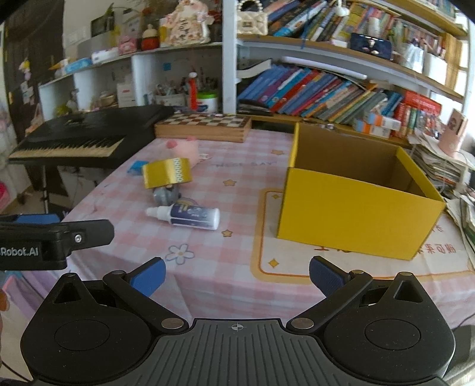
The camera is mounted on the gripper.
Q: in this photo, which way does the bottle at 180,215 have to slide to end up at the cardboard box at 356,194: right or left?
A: Right.
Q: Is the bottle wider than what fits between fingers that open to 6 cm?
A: Nope.
